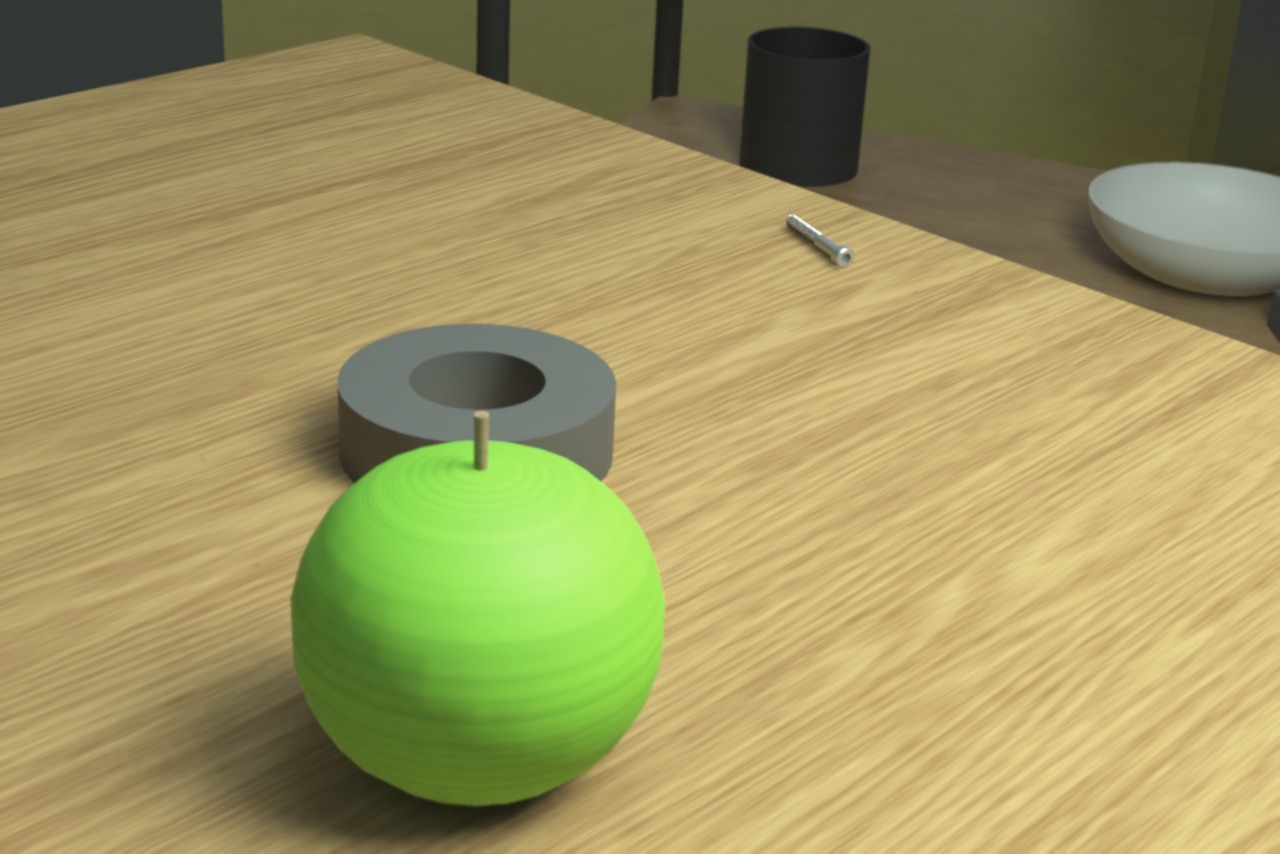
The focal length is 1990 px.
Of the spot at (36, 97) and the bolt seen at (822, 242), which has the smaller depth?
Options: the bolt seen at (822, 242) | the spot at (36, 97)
the bolt seen at (822, 242)
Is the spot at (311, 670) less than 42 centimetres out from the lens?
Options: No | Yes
Yes
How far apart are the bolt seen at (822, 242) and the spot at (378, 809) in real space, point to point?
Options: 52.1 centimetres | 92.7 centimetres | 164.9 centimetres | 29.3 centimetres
29.3 centimetres
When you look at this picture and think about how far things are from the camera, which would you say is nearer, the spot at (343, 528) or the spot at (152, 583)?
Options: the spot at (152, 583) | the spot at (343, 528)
the spot at (343, 528)
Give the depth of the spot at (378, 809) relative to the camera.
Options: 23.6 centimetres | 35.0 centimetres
35.0 centimetres
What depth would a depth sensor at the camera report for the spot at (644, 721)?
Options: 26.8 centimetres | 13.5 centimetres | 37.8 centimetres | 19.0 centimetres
37.8 centimetres
